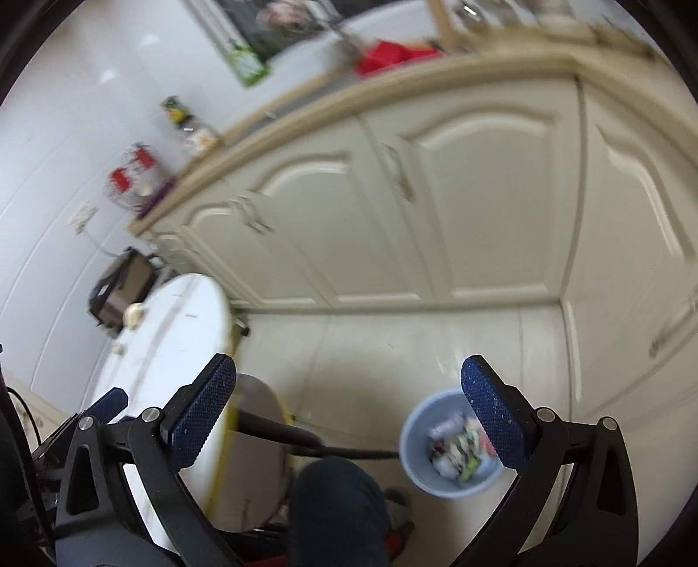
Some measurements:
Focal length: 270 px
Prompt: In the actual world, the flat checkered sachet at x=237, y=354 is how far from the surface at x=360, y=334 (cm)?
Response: flat checkered sachet not found

Prompt: distance from camera to the surface at x=219, y=200 (cm)?
Response: 72

Prompt: The bin is how far from the camera (cm)?
Response: 61

